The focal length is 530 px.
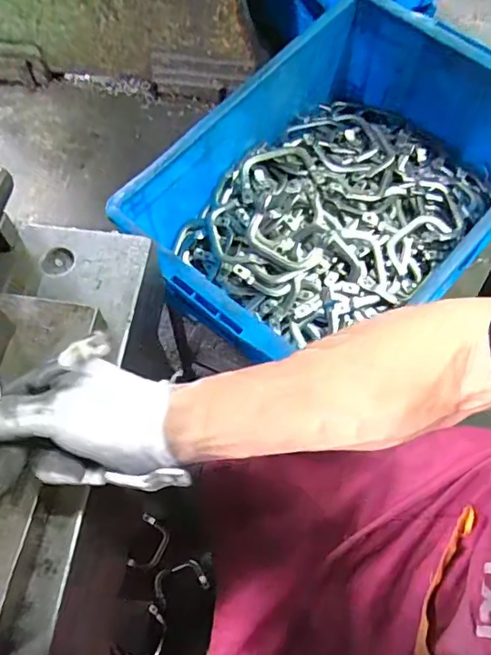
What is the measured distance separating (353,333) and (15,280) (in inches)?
12.47

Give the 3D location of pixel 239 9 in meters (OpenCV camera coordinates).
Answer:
(-0.010, -0.820, 1.514)

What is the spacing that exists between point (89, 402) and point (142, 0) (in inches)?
59.55

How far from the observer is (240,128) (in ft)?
2.387

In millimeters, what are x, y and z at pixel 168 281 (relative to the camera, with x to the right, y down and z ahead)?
(-80, -43, 583)

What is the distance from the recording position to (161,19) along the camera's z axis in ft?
5.109

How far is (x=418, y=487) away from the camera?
482 mm

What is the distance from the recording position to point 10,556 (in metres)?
0.350

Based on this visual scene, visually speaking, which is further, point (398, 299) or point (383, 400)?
point (398, 299)

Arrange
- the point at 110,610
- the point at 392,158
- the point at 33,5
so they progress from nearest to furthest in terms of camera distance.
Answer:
1. the point at 392,158
2. the point at 110,610
3. the point at 33,5

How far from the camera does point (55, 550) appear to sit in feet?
1.250

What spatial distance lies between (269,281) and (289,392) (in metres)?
0.376

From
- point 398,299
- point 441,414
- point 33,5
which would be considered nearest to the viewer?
point 441,414

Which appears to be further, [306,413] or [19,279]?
[19,279]

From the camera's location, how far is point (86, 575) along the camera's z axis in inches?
40.47

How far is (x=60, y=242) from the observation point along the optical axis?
1.695 feet

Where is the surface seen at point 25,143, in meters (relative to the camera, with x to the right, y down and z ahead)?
(-0.652, -0.526, 1.686)

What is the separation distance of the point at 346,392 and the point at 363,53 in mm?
615

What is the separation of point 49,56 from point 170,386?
1.653 meters

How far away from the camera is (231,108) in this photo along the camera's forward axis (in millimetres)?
690

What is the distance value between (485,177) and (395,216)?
159 millimetres

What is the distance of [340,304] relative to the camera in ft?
2.217

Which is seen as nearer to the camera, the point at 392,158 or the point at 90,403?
the point at 90,403
